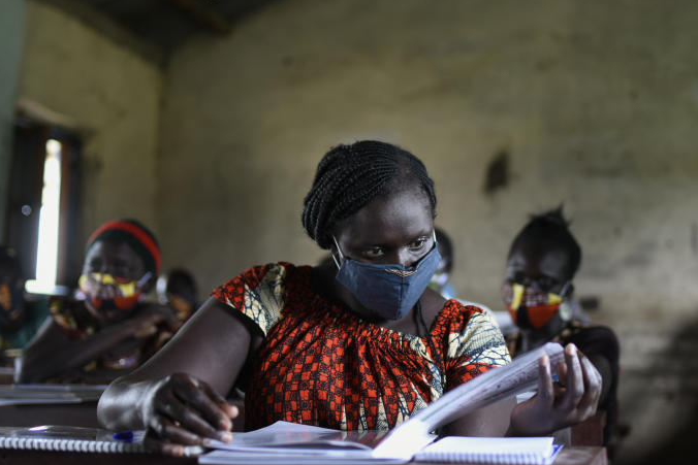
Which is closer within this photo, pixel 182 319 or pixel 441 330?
pixel 441 330

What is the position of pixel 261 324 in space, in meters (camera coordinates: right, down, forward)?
(-0.16, 0.17, 1.44)

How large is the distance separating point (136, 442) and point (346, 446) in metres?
0.26

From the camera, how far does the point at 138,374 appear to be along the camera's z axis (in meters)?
1.29

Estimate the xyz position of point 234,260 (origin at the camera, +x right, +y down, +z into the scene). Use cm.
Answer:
(-111, 27, 771)

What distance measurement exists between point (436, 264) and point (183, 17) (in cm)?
685

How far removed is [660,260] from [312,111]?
3.50m

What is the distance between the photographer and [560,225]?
9.79ft

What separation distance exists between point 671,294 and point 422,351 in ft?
18.5

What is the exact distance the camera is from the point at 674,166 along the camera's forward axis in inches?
259

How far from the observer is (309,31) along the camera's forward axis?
7.84 meters

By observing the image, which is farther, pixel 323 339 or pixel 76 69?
pixel 76 69

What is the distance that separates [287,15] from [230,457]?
745 centimetres

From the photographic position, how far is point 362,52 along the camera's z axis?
761 cm

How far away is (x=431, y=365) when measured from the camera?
1430 millimetres

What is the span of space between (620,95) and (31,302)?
16.3ft

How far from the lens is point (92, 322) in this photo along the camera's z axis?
10.1 feet

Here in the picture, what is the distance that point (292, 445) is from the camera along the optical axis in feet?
2.99

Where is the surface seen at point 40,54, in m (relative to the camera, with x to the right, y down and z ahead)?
(-2.49, -1.44, 6.55)

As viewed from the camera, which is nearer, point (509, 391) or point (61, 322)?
point (509, 391)

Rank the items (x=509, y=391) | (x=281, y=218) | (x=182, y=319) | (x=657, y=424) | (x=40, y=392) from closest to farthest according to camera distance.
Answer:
1. (x=509, y=391)
2. (x=40, y=392)
3. (x=182, y=319)
4. (x=657, y=424)
5. (x=281, y=218)

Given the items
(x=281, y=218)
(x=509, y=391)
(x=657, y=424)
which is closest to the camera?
(x=509, y=391)

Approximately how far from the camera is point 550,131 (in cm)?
693
